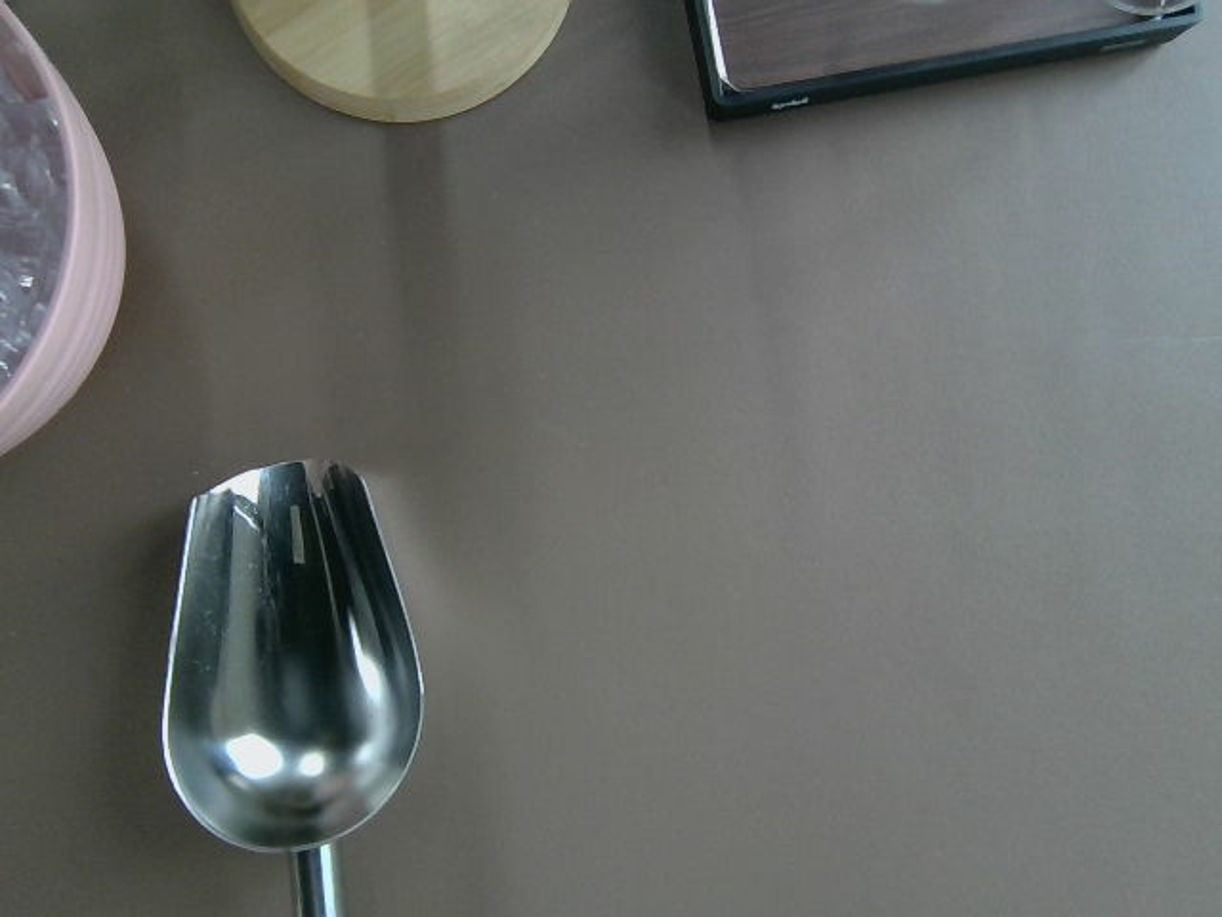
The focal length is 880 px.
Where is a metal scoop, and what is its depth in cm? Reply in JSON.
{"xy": [291, 725], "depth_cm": 34.1}
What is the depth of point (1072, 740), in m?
0.370
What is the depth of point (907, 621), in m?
0.371
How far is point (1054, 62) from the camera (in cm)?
38.4
